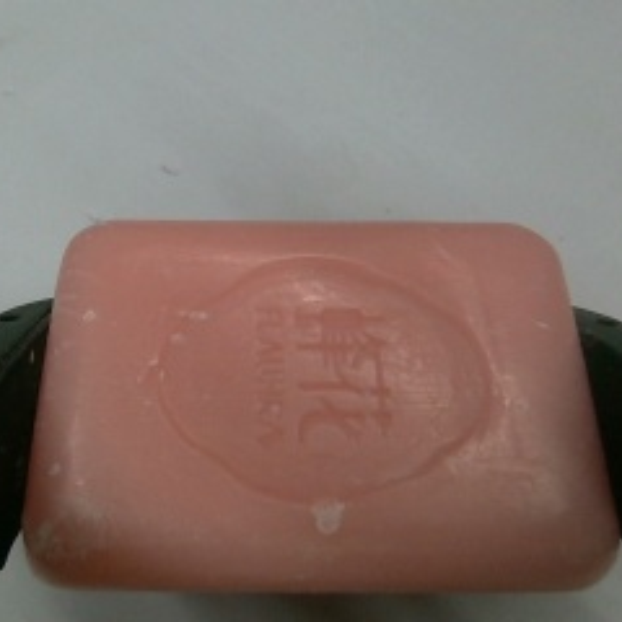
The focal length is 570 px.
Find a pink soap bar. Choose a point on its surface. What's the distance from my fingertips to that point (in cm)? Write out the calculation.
Where the fingertips would meet: pixel (295, 343), depth ≈ 11.2 cm
Pink soap bar: pixel (314, 428), depth ≈ 7.2 cm
Forward = object depth - fingertip depth = 7.2 - 11.2 = -4.0 cm
Right of the fingertips ≈ -0.1 cm
Down from the fingertips ≈ 0.9 cm
Straight-line distance = sqrt(forward^2 + right^2 + down^2) = sqrt((-4.0)^2 + (-0.1)^2 + 0.9^2) = 4.1 cm
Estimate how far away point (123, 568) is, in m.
0.068
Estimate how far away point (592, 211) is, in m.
0.136
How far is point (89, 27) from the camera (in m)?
0.165
